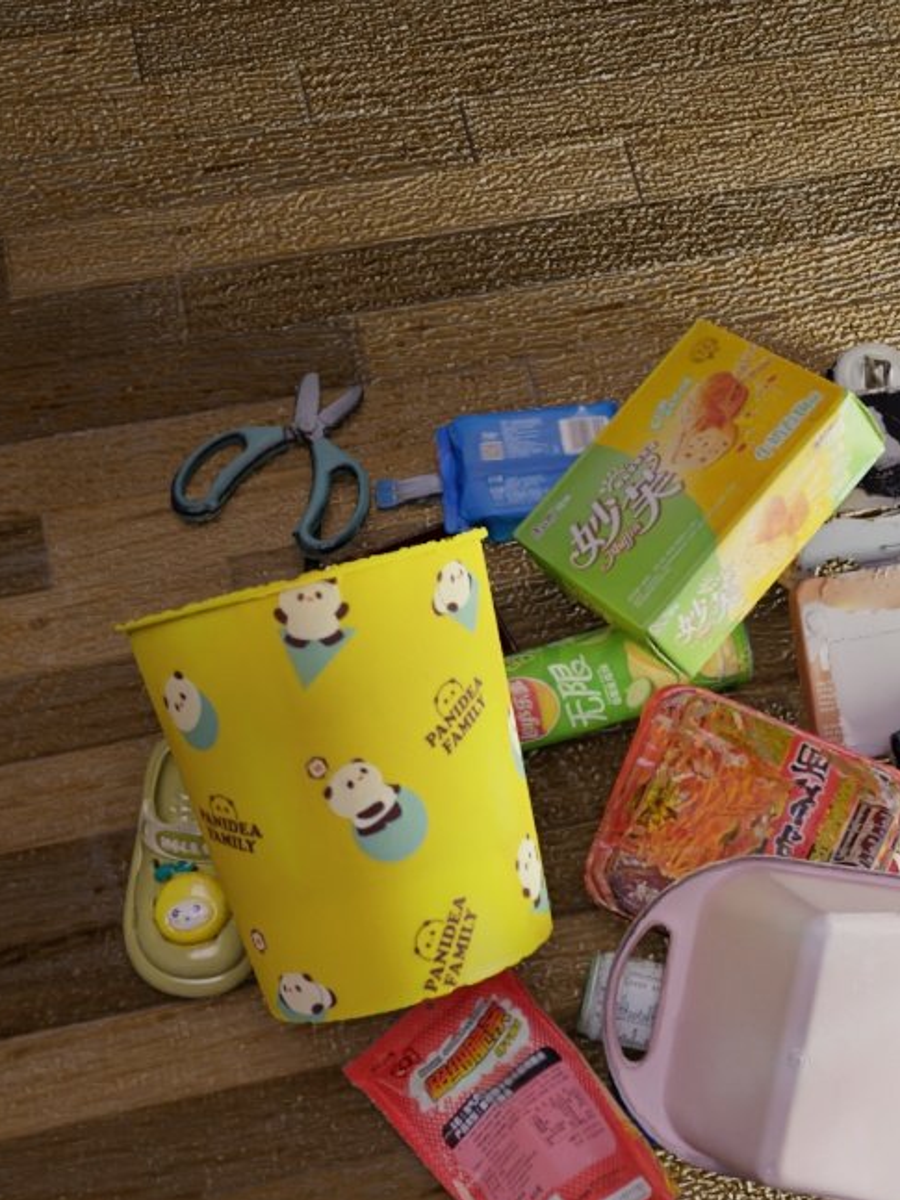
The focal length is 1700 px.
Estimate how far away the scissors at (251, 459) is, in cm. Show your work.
Edges: (169, 493), (374, 491)
True span parallel to the image plane: about 15.1 cm
Span in the image = sqrt((374 - 169)^2 + (493 - 491)^2) = 205 px
Distance from the camera = focal length * true span / span in the image = 1700 * 15.1 / 205 = 125.2 cm
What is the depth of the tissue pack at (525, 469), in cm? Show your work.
Edges: (437, 430), (602, 430)
True span parallel to the image plane: about 12.2 cm
Span in the image = 602 - 437 = 165 px
Distance from the camera = focal length * true span / span in the image = 1700 * 12.2 / 165 = 125.7 cm
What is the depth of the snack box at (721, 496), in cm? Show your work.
Edges: (805, 370), (595, 613)
True span parallel to the image plane: about 21.7 cm
Span in the image = sqrt((805 - 595)^2 + (613 - 370)^2) = 321 px
Distance from the camera = focal length * true span / span in the image = 1700 * 21.7 / 321 = 114.9 cm
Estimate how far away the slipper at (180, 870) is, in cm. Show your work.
Edges: (153, 747), (242, 984)
True span parallel to the image plane: about 16.6 cm
Span in the image = sqrt((242 - 153)^2 + (984 - 747)^2) = 253 px
Distance from the camera = focal length * true span / span in the image = 1700 * 16.6 / 253 = 111.5 cm
